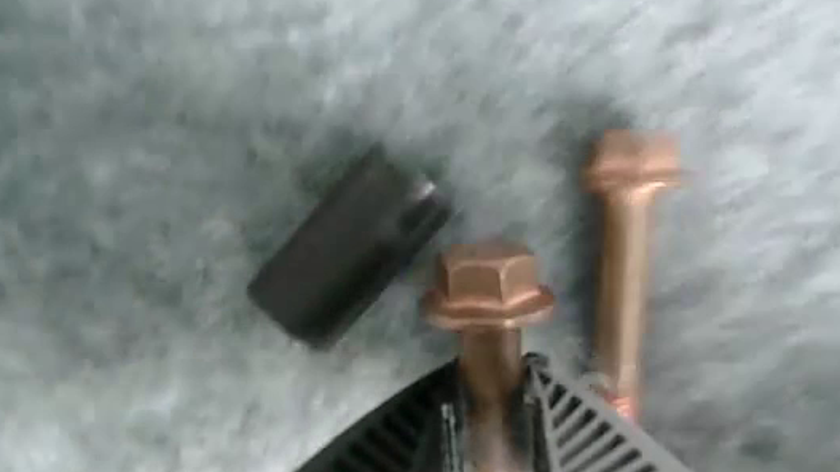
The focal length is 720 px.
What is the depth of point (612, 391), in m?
0.13
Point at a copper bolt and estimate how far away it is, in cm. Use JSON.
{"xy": [485, 291], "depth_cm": 11.4}
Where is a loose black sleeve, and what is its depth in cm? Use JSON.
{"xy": [346, 244], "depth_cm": 11.5}
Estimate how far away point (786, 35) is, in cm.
13.2
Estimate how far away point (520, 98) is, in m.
0.13
